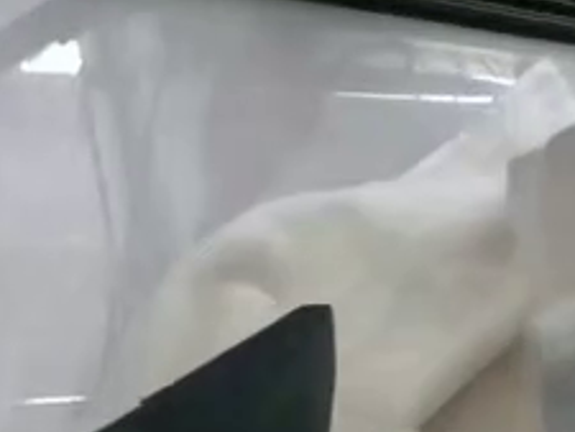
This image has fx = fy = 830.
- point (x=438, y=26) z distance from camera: 0.646 m
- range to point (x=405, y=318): 0.357 m
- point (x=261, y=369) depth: 0.086 m
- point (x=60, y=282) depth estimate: 0.326 m
